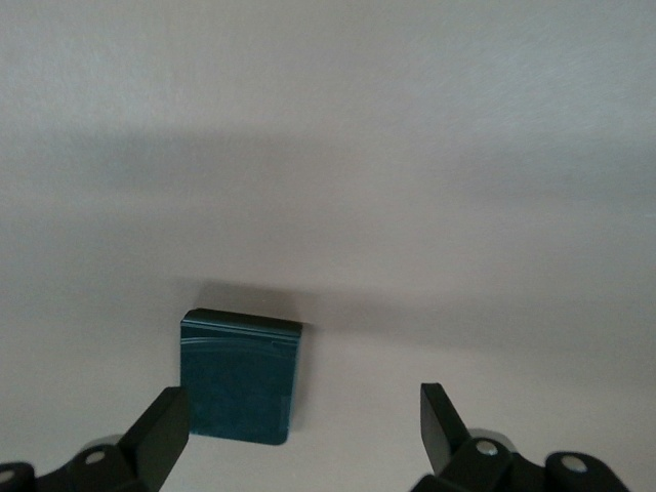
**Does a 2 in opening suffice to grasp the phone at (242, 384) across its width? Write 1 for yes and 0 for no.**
0

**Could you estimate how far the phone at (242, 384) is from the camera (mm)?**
244

